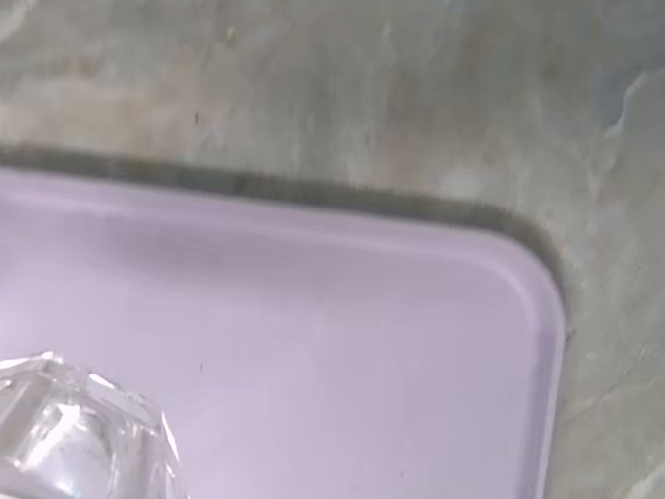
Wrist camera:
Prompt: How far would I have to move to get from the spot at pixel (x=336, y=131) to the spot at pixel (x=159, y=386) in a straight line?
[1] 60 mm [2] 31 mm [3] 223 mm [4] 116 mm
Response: 4

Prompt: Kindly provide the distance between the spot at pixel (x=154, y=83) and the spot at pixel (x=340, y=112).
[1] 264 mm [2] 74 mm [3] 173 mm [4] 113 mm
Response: 2

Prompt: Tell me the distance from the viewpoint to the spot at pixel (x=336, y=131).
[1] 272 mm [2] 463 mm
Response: 1

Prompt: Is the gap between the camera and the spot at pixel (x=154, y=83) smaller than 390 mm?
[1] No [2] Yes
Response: 2

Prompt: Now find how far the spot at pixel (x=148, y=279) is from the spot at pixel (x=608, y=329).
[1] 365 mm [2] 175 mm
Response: 2

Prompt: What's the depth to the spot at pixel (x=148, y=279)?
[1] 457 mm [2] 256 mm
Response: 2

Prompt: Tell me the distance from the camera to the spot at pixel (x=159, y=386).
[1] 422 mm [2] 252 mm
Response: 2

